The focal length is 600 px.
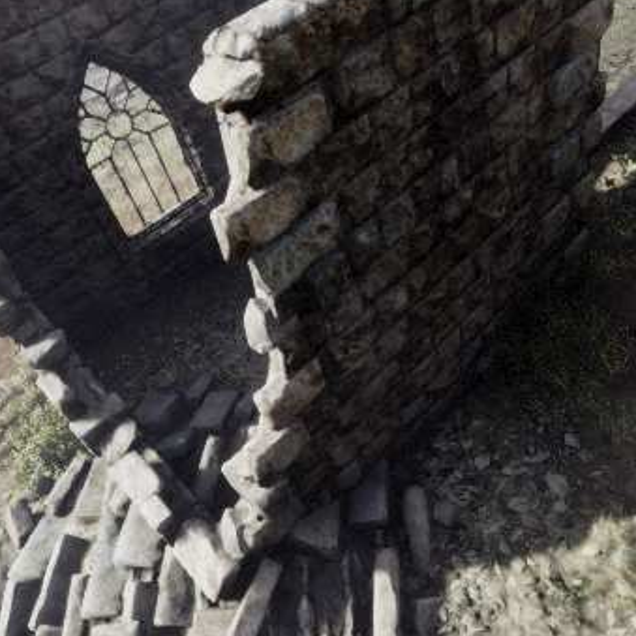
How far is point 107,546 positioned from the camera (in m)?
6.19

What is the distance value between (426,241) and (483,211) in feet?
2.73

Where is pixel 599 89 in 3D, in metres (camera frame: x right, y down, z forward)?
(2.91, -2.38, 6.11)

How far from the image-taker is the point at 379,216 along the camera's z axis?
15.2 feet

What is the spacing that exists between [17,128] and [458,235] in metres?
5.94

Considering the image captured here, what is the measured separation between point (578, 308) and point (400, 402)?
294 cm

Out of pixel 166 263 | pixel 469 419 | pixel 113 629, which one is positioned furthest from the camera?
pixel 166 263

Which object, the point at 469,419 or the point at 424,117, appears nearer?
the point at 424,117

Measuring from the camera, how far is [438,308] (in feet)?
19.4

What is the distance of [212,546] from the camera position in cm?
546

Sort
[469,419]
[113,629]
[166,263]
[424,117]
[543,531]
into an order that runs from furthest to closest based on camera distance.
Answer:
[166,263] > [469,419] > [543,531] > [113,629] > [424,117]

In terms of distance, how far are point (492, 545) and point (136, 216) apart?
10.2m

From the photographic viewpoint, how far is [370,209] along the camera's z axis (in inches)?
178

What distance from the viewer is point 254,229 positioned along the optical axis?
3745 mm

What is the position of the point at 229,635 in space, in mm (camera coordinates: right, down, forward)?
(-743, 2643, 5221)

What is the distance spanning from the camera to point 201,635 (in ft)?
17.5

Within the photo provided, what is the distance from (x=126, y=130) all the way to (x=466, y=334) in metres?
14.4

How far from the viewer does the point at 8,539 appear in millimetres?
7344

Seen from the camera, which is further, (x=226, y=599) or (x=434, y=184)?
(x=226, y=599)

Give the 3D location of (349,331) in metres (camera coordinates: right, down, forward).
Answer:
(0.27, 0.09, 5.05)

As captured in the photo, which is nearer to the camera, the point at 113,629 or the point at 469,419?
the point at 113,629

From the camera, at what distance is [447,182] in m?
5.07

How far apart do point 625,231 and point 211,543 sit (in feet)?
21.9
